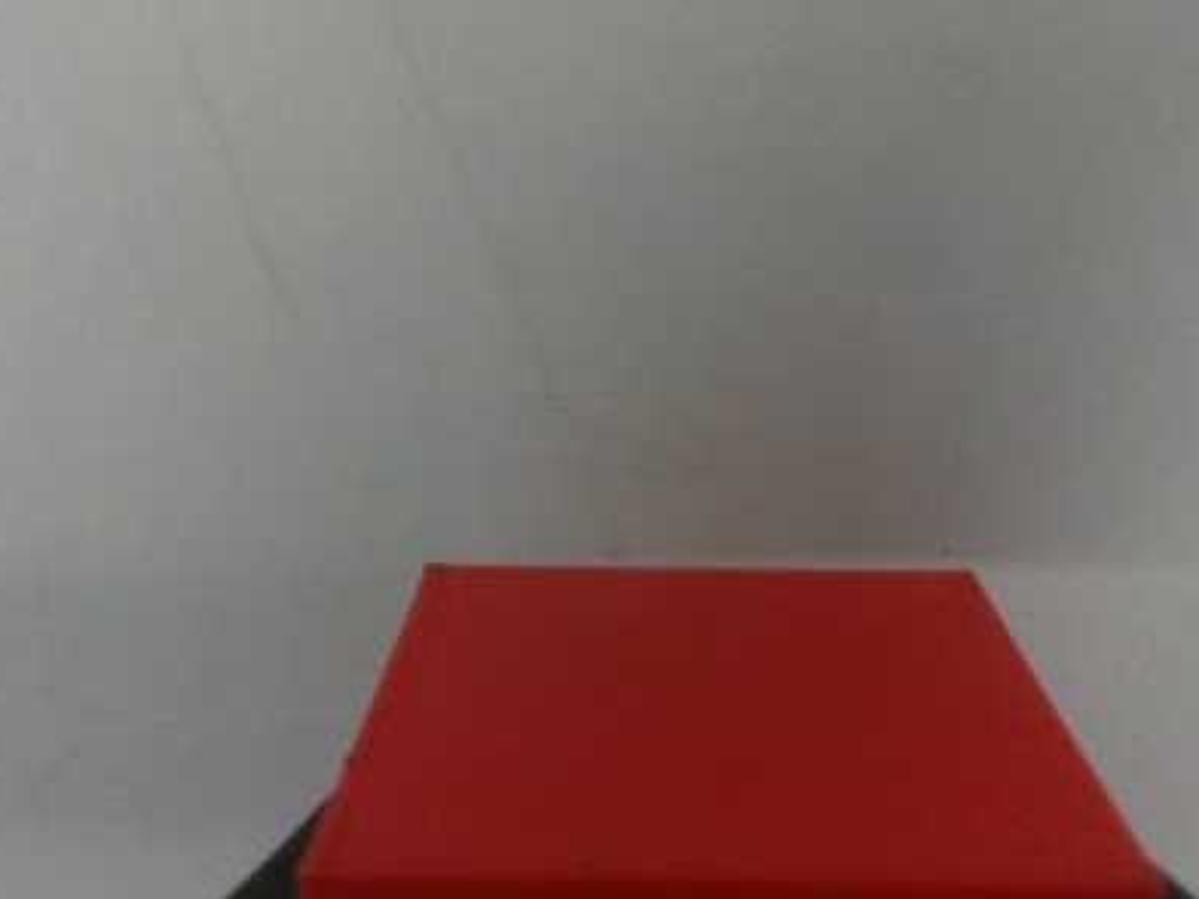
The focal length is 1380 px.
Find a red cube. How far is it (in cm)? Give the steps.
Location: (732, 827)
Opposite edges: (316, 833), (1130, 833)
Span in the image = 1130 - 316 = 814 px
Physical span: about 5.5 cm
Distance = focal length * physical span / span in the image = 1380 * 5.5 / 814 = 9.3 cm
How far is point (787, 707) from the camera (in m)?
0.111
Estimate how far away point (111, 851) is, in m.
0.180
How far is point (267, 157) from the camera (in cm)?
15.8
